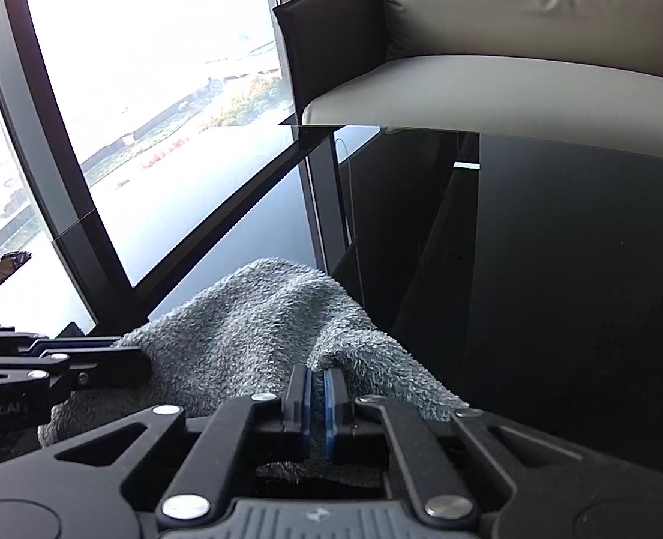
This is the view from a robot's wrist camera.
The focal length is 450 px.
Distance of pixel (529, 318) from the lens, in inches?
9.6 inches

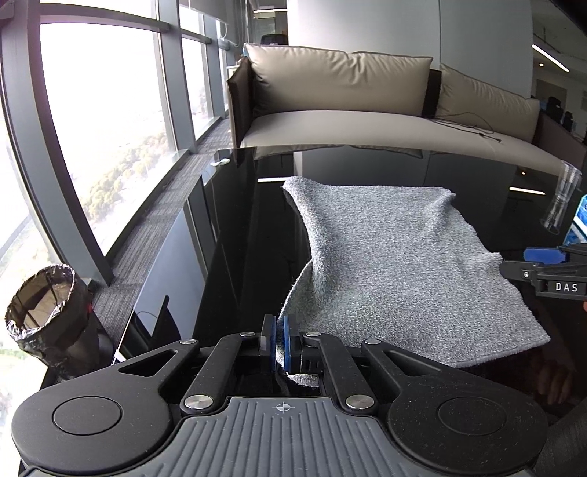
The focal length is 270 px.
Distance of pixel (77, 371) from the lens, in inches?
22.4 inches

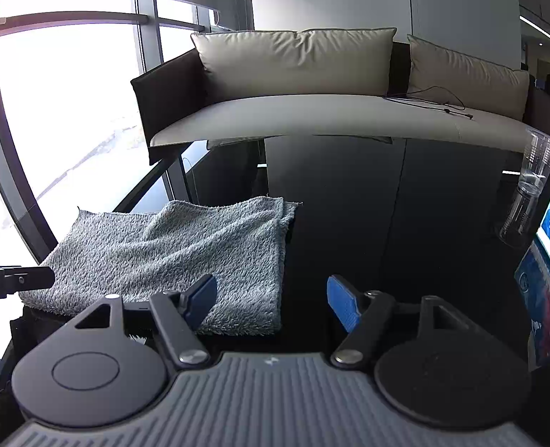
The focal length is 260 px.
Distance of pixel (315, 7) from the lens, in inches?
43.8 inches

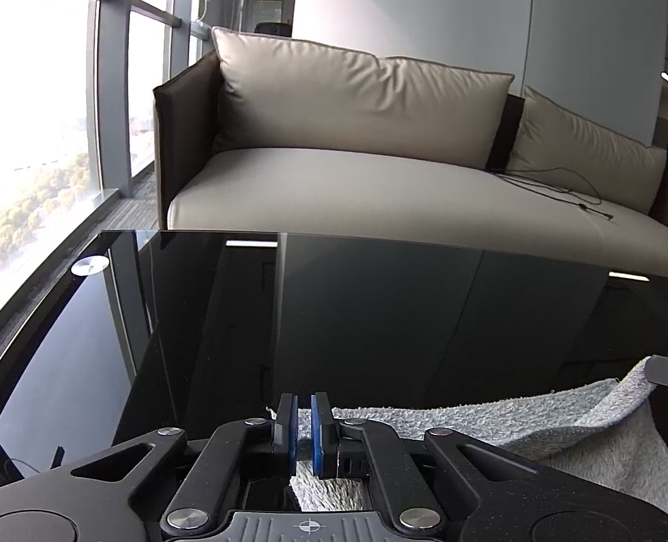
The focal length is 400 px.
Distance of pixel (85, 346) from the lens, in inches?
9.3 inches

